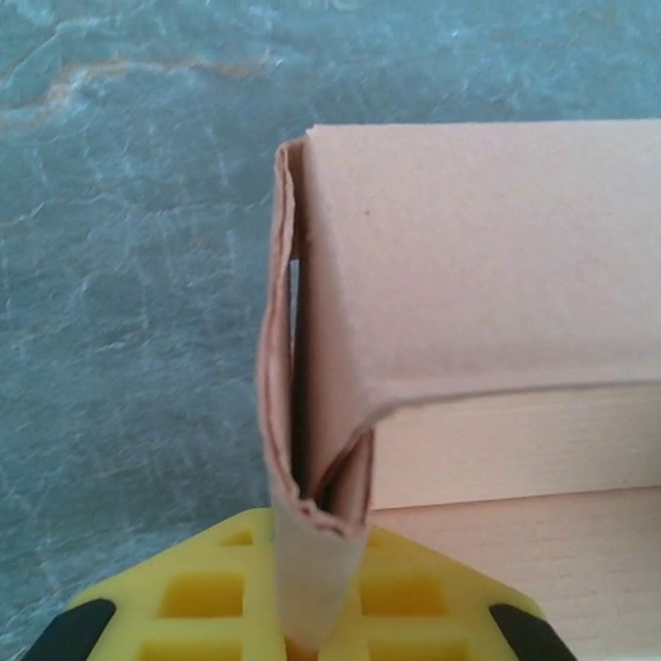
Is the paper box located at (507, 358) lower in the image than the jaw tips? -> No.
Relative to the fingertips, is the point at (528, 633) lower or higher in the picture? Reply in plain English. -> The point at (528, 633) is lower in the picture.
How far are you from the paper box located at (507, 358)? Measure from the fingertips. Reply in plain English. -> Right now, the paper box located at (507, 358) is 52 millimetres from the gripper tips.
